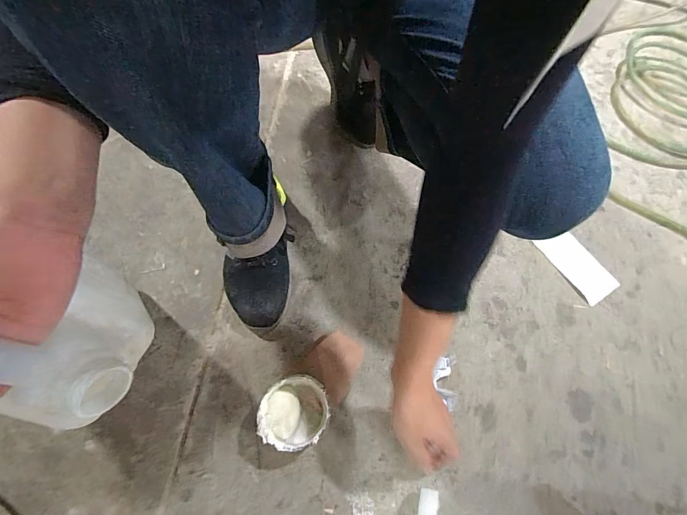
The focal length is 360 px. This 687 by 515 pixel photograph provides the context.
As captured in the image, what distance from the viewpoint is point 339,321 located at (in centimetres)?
51.6

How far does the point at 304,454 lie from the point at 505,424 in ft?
0.880

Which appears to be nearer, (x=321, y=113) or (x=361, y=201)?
(x=361, y=201)

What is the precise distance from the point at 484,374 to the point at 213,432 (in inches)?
14.57

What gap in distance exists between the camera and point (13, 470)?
1.350 feet

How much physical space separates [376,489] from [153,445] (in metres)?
0.281

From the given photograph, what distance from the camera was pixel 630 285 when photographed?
57.9 cm

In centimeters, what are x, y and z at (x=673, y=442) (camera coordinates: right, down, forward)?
(44.0, 24.7, 47.5)

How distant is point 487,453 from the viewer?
46.2 cm

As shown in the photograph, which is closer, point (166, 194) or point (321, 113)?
point (166, 194)

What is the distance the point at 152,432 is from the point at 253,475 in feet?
0.451

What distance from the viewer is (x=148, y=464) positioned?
1.415 ft

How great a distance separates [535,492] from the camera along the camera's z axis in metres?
0.443

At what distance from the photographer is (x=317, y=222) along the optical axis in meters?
0.582

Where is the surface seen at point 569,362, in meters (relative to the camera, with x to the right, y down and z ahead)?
(0.327, 0.152, 0.516)

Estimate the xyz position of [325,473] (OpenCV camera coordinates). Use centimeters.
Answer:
(-2.2, 26.6, 43.9)

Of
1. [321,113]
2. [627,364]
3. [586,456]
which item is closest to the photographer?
[586,456]

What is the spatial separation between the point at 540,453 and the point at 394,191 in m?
0.434

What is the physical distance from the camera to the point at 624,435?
47.5cm

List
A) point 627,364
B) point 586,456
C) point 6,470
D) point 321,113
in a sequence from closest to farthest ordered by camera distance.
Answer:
1. point 6,470
2. point 586,456
3. point 627,364
4. point 321,113

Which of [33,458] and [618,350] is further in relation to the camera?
[618,350]

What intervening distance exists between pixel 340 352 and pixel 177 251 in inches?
11.44

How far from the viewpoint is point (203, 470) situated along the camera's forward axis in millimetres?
432
